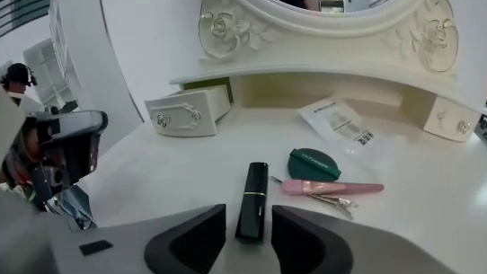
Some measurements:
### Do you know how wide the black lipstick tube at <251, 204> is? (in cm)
2.0 centimetres

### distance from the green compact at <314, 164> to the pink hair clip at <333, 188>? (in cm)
3.2 centimetres

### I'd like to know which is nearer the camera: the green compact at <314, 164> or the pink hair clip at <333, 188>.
The pink hair clip

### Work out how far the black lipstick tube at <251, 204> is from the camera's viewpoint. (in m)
0.106 metres

